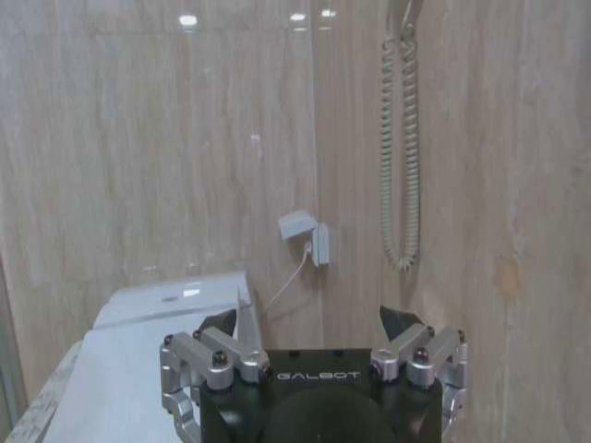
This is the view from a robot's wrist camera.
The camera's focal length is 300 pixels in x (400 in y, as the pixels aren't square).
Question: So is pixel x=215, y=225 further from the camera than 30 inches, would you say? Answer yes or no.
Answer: yes

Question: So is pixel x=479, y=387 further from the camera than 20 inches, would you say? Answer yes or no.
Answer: no

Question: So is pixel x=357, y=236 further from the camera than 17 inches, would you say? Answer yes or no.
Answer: yes

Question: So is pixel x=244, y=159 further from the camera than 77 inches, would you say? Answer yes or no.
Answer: no

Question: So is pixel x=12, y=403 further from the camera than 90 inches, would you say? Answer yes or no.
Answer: no

